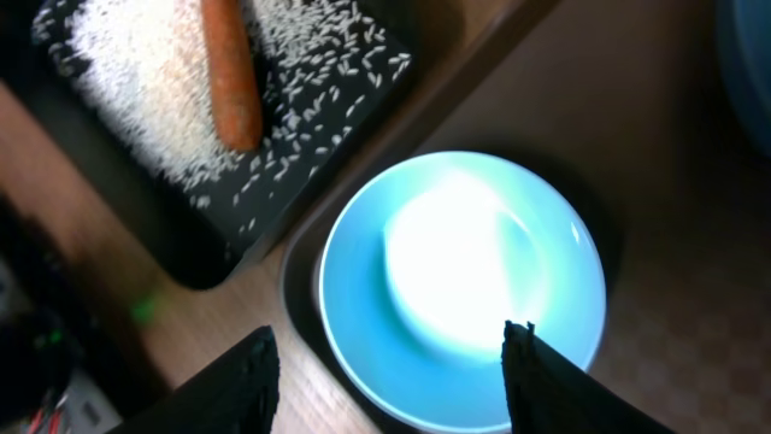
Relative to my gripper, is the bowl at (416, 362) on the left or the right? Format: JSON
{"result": "right"}

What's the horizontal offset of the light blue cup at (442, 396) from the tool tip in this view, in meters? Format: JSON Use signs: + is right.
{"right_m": 0.028}

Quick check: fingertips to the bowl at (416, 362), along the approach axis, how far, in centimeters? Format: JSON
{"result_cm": 7.9}

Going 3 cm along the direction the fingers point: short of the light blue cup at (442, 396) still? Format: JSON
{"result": true}

